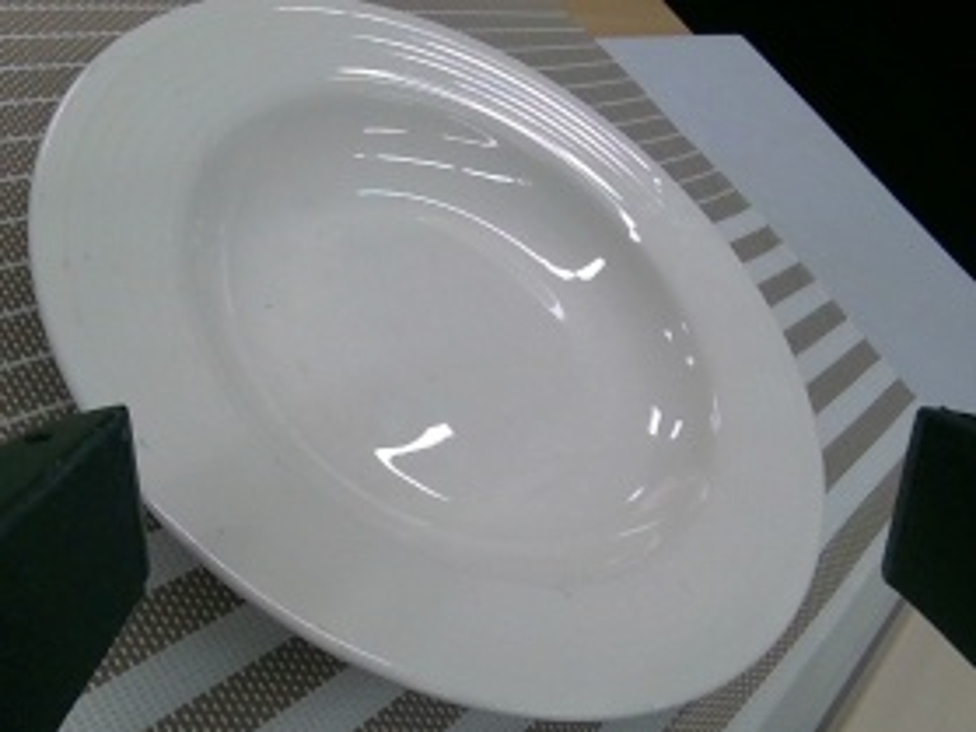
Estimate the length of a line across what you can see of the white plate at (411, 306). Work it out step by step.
True size ≈ 19.9 cm
Edges: (60, 114), (797, 605)
Size in the image = √((797 − 60)² + (605 − 114)²) = 886 px
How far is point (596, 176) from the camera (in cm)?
25.6
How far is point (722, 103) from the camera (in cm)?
41.8
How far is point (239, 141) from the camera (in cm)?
19.4
